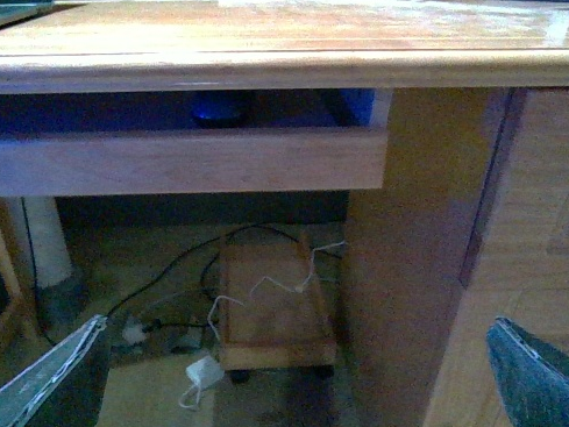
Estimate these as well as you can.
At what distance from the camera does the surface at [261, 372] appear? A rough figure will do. 1.01 m
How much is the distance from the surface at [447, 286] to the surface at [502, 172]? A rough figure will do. 0.16 m
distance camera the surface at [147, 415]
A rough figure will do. 0.91 m
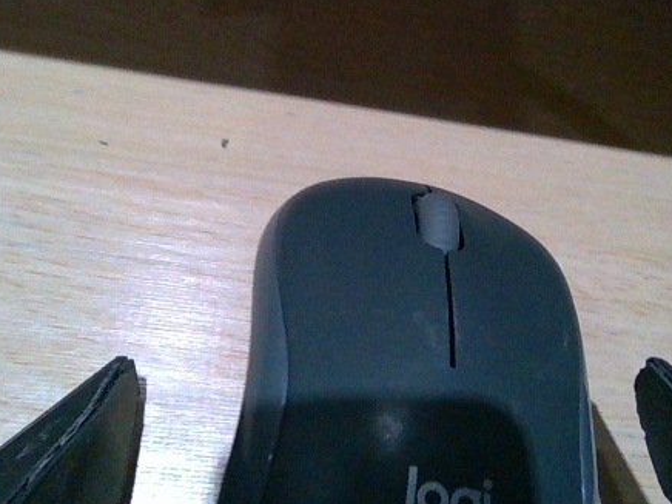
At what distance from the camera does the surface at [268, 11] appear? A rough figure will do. 0.16 m
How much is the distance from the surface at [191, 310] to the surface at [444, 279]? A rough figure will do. 0.05 m
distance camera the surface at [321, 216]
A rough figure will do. 0.10 m
